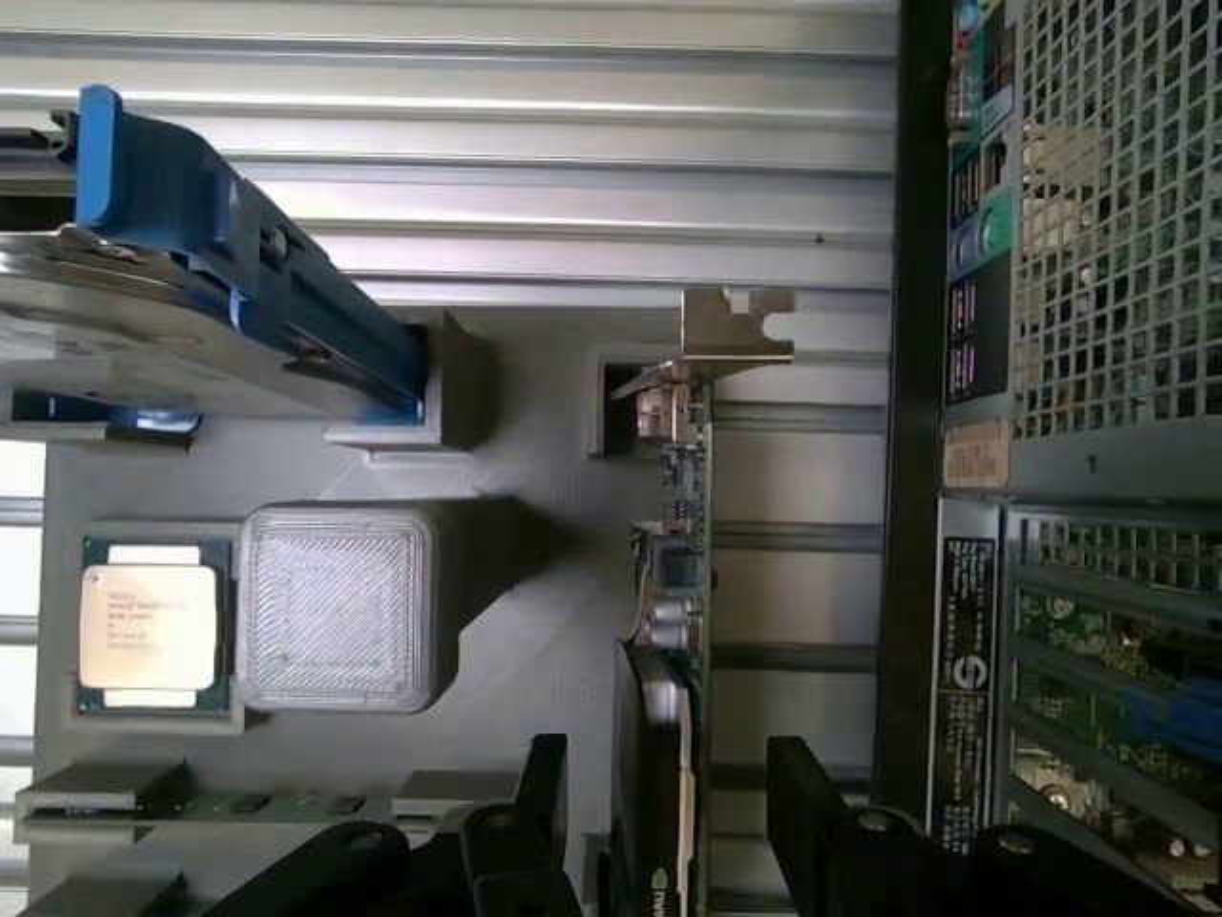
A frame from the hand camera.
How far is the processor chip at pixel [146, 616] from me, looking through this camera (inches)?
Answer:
8.9 inches
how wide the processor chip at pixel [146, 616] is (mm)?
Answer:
41 millimetres
